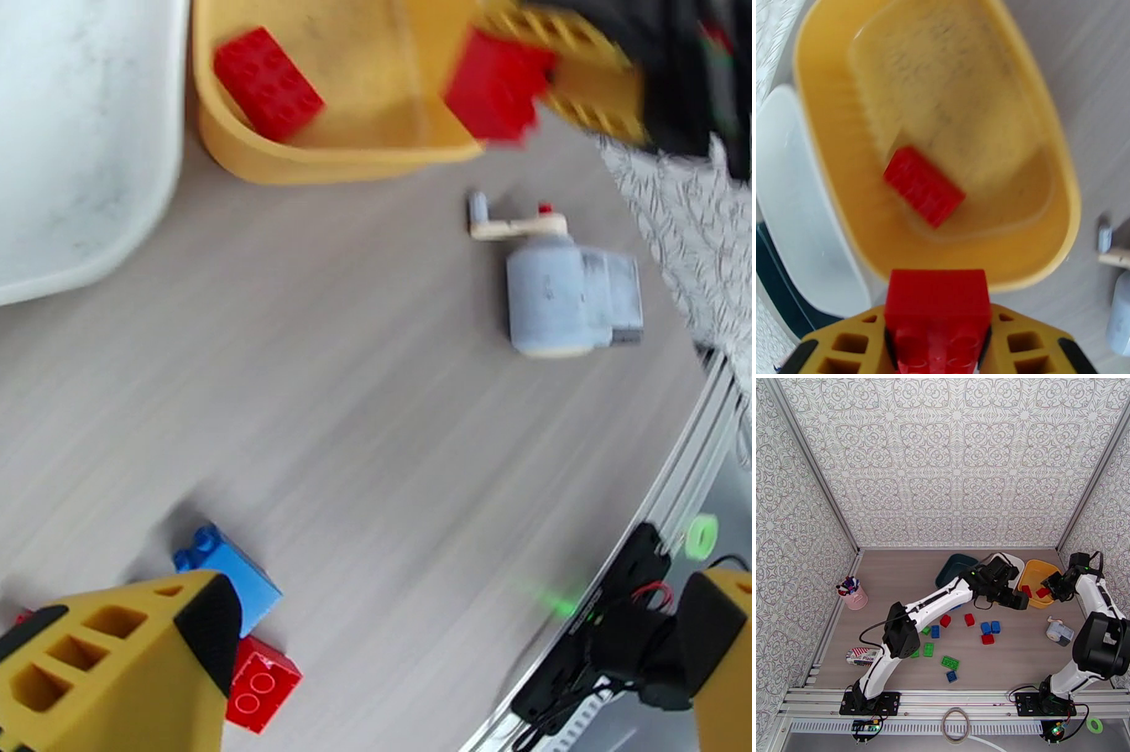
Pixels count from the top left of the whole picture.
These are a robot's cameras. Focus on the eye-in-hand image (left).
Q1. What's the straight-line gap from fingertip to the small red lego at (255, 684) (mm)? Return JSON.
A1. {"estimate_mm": 186}

